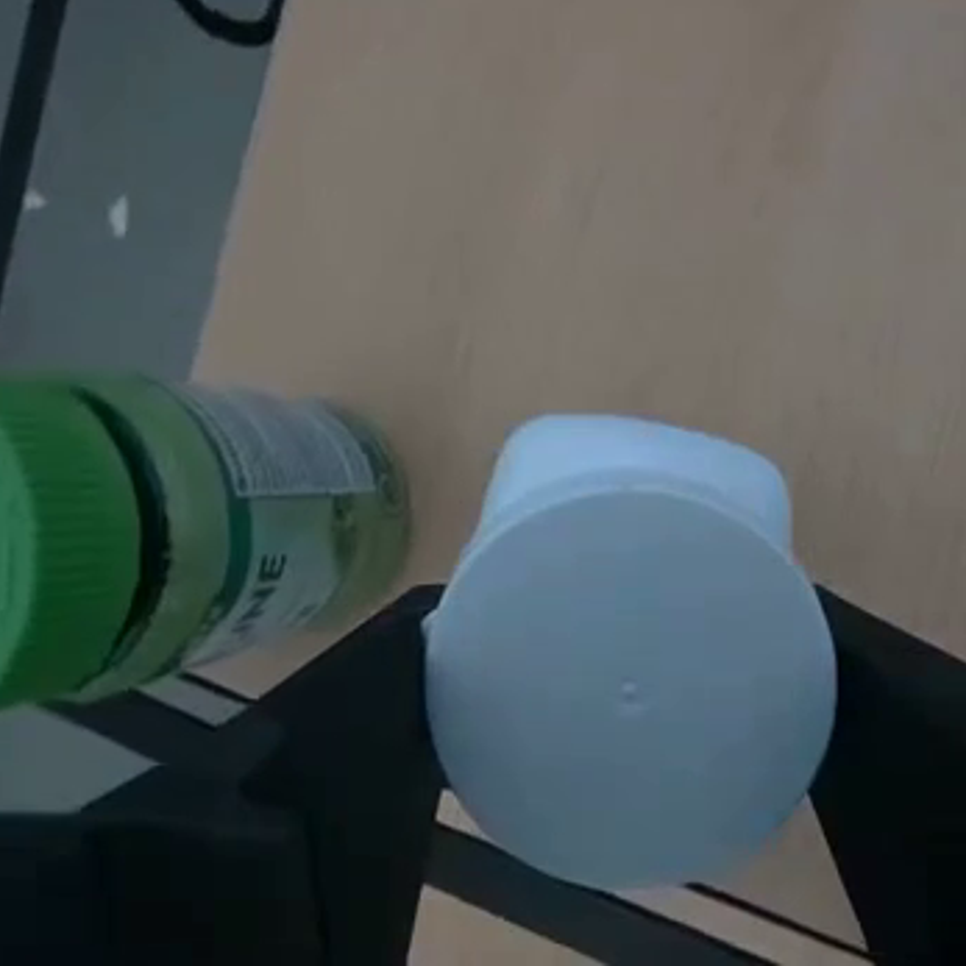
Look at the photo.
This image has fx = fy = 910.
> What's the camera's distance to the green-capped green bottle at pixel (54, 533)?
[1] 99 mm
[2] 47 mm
[1]
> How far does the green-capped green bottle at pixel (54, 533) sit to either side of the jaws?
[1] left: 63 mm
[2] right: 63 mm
[1]
